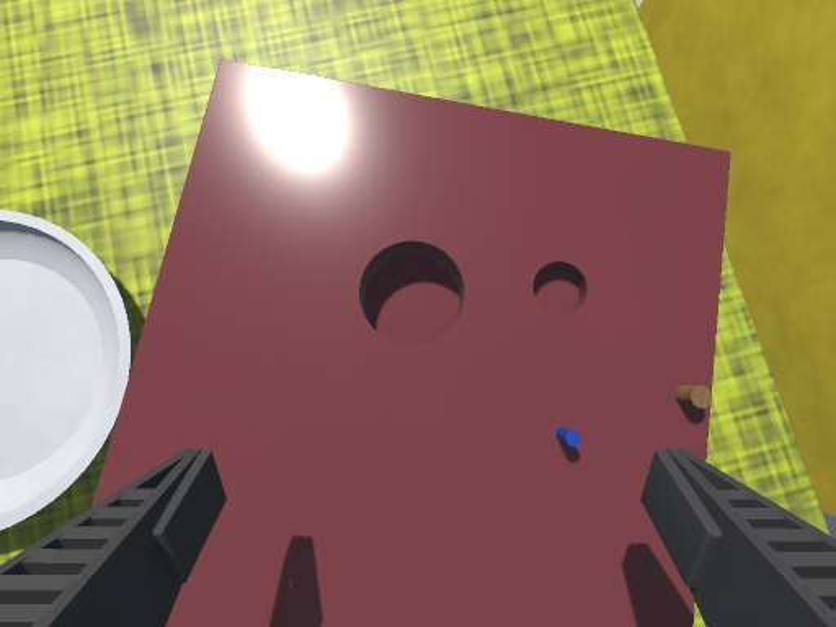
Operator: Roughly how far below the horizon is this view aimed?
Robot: about 81 deg
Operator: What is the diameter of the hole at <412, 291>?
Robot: about 3 centimetres
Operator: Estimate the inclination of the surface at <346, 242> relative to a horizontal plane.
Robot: about 0 deg
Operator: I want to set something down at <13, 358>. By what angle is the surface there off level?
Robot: about 0 deg
